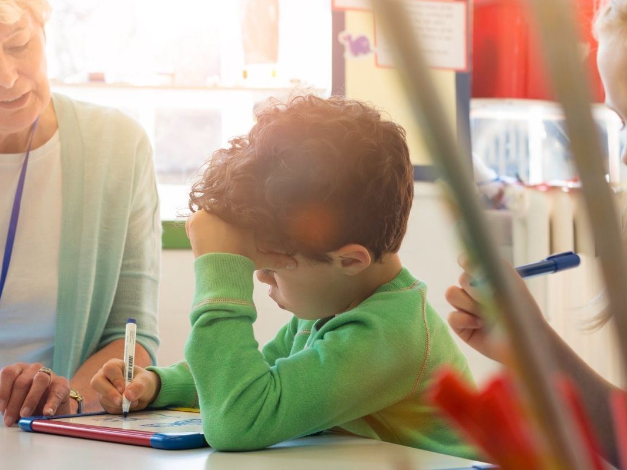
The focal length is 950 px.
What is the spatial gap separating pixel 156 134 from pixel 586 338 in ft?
5.28

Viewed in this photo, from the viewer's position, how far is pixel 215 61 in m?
3.24

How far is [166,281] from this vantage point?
2.88 meters

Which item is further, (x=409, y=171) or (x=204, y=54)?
(x=204, y=54)

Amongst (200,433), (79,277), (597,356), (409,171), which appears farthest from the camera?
(597,356)

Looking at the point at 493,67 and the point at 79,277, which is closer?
the point at 79,277

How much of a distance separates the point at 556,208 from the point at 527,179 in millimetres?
319

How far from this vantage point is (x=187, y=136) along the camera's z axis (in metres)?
3.24

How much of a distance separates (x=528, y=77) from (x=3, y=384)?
246 cm

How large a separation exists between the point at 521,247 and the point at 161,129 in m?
1.27

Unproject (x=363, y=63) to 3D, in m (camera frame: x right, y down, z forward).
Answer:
(0.16, -0.55, 3.05)

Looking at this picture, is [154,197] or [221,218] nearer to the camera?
[221,218]

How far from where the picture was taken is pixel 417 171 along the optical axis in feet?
9.84

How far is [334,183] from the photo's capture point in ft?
3.65

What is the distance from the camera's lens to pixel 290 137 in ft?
3.69

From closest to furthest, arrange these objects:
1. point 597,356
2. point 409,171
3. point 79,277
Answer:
point 409,171
point 79,277
point 597,356

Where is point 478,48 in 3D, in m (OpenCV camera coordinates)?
(0.57, -0.64, 3.24)

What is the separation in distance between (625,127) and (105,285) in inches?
42.3

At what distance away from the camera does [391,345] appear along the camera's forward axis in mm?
1041

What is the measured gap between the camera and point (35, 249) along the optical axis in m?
1.67

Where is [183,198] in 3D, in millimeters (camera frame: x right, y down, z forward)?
(-431, -122, 3157)

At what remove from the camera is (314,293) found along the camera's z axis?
3.77 feet

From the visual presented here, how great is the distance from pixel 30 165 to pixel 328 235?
79 centimetres
